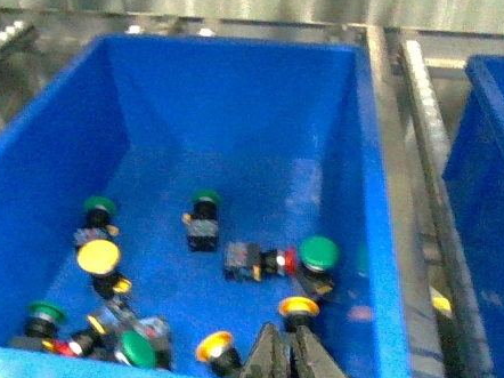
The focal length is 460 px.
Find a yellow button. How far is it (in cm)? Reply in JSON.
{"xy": [97, 257], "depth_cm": 46.6}
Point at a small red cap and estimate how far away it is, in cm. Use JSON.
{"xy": [277, 262], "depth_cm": 49.1}
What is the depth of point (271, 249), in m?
0.54
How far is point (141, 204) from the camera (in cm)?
60.3
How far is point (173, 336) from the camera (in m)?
0.44
